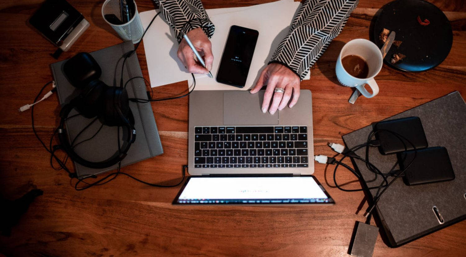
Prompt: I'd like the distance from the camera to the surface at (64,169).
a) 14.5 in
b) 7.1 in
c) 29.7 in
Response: c

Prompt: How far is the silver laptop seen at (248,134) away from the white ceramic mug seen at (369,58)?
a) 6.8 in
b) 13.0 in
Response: b

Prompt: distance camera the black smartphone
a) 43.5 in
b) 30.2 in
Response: b

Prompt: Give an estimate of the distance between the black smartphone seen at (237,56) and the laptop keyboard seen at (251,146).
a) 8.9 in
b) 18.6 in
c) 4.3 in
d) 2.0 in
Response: a

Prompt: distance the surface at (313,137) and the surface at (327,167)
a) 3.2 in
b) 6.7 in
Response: a

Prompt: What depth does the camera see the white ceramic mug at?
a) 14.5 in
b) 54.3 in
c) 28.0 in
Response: c

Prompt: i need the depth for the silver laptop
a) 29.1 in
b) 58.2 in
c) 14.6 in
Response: a

